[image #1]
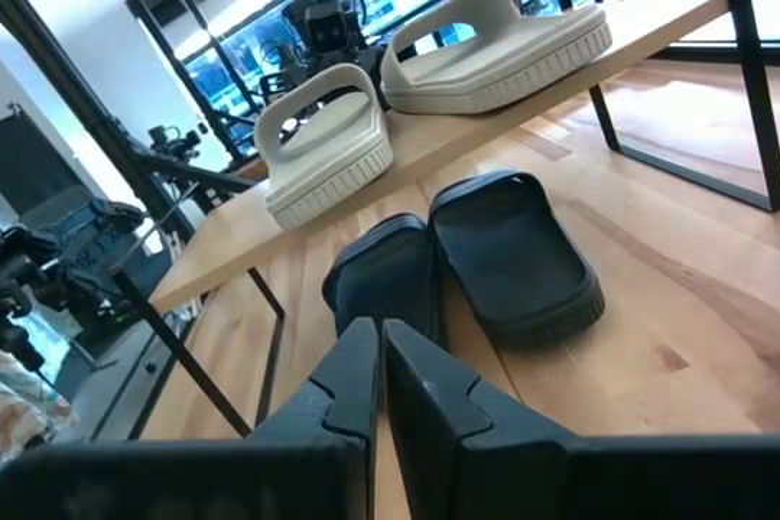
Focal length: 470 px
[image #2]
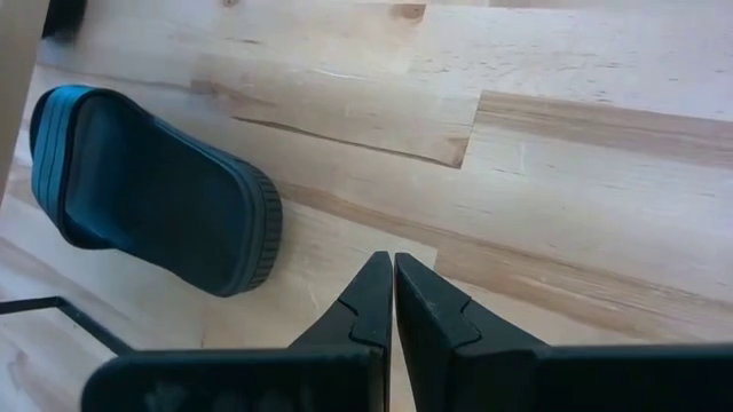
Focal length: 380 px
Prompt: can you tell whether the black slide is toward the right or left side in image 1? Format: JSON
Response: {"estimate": "right"}

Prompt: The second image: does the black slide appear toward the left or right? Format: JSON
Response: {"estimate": "left"}

